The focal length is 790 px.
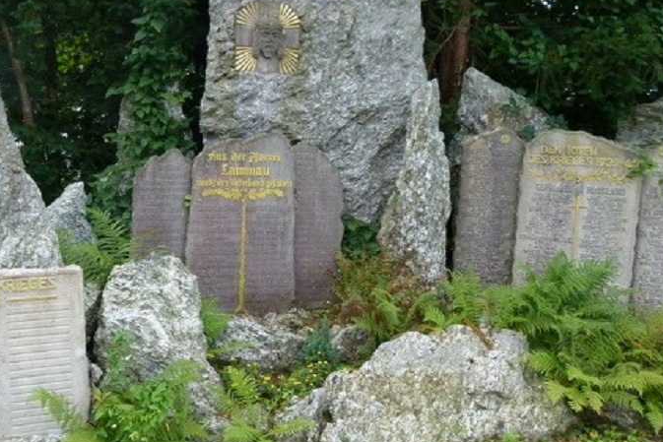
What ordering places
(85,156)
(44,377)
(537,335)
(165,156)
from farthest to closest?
(85,156)
(165,156)
(537,335)
(44,377)

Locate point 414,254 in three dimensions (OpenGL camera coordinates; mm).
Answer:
(762, -310, -7309)

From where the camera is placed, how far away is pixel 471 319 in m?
6.13

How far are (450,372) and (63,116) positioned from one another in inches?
243

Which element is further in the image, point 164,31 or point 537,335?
point 164,31

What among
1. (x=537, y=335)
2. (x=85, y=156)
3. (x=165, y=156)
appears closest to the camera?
(x=537, y=335)

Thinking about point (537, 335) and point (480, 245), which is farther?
point (480, 245)

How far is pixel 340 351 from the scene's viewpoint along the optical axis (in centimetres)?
674

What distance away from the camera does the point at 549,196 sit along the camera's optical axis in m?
7.67

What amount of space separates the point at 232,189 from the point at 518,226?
9.15 ft

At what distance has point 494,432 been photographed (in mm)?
5709

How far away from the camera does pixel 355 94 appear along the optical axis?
794cm

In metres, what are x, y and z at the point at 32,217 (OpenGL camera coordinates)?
(-2.02, 0.03, -5.22)

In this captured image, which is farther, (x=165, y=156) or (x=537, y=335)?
(x=165, y=156)

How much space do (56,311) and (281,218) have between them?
281 centimetres

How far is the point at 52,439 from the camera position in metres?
4.89

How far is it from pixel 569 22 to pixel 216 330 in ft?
20.4

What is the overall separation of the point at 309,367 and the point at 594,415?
7.33 feet

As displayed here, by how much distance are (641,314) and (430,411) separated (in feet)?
8.49

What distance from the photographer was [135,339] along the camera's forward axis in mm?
5189

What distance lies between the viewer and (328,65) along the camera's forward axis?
25.9ft

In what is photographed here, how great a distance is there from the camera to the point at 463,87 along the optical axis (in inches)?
337

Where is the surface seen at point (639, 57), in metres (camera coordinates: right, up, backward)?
(3.15, 1.67, -8.20)
